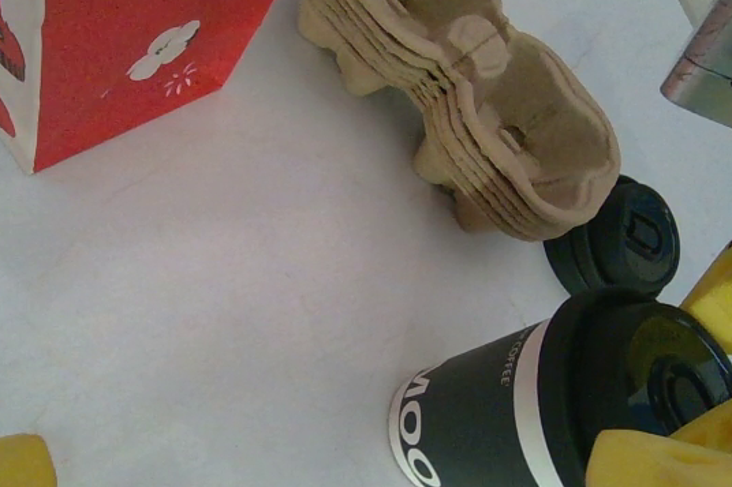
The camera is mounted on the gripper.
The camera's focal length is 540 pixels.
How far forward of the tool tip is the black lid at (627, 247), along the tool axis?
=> 23.4 cm
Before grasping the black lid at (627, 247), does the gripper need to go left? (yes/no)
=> no
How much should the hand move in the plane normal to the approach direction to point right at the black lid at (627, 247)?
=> 19.3 cm to the right; 6.4 cm down
